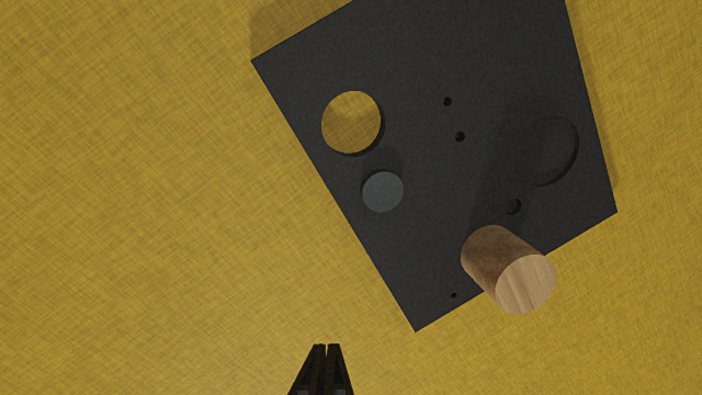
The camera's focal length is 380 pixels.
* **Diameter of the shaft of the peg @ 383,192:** 2.3 cm
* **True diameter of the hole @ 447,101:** 0.5 cm
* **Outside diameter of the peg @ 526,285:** 3.7 cm
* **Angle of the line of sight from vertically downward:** 23 deg
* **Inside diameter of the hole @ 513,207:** 1.1 cm
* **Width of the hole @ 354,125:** 3.4 cm
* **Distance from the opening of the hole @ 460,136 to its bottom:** 0.7 cm
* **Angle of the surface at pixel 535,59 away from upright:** 90 deg
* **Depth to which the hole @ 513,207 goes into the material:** 0.4 cm
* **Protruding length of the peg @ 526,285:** 3.9 cm
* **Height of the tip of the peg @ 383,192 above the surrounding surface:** 0.6 cm
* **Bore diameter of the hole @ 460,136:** 0.6 cm
